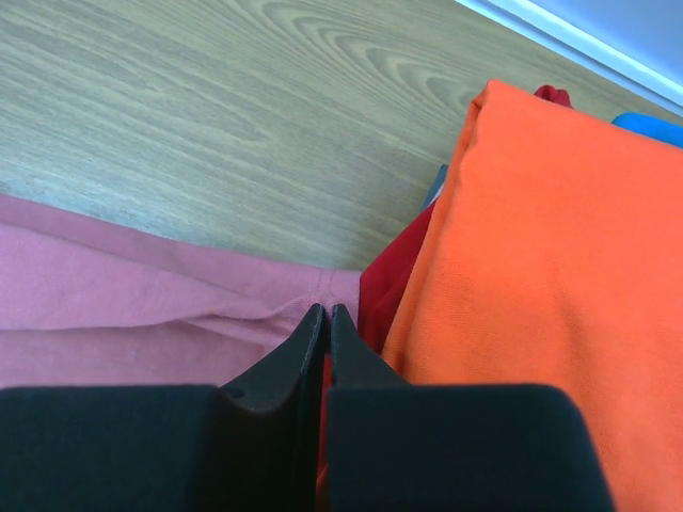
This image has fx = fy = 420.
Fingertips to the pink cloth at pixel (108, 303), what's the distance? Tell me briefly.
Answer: 13.1 cm away.
